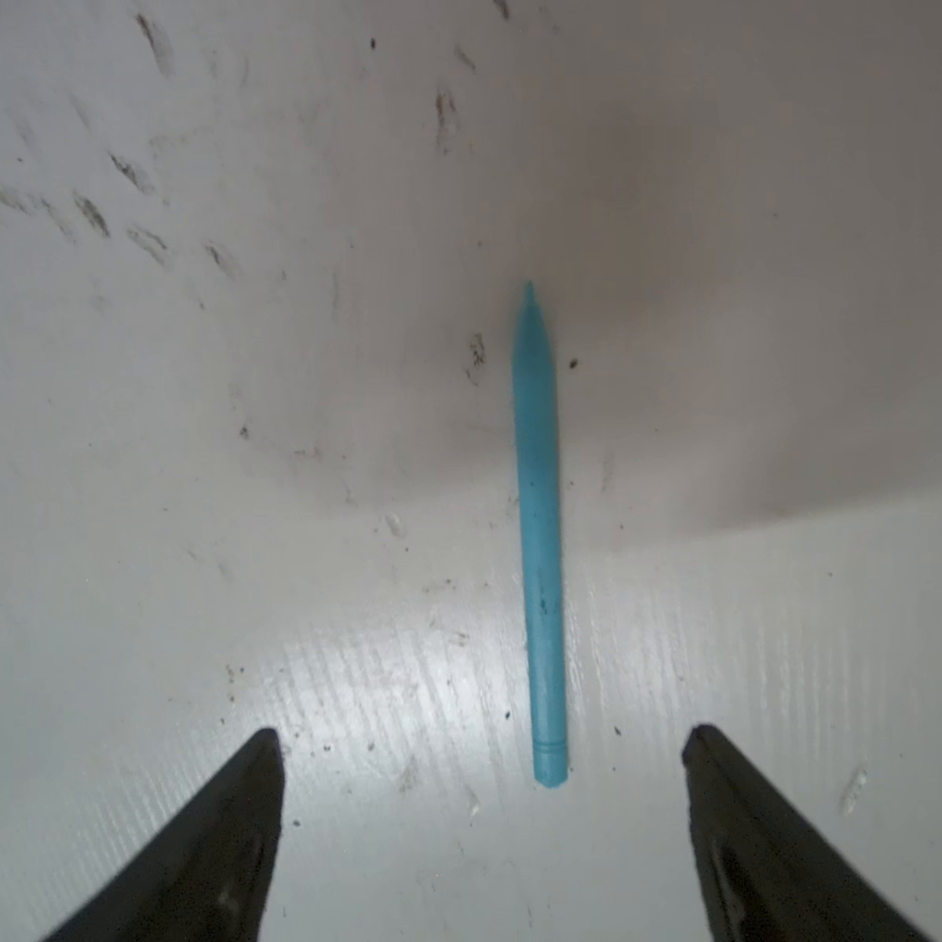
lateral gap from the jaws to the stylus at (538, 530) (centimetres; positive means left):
-1.6
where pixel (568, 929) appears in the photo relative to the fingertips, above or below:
below
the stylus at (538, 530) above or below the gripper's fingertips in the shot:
above
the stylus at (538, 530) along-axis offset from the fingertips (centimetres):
4.3
